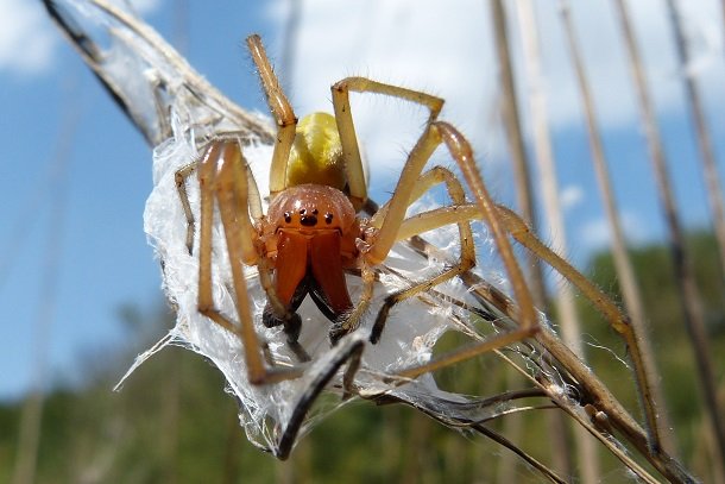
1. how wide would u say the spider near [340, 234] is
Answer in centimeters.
2.2 cm
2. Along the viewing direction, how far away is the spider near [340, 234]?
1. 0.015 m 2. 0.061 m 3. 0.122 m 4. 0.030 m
2
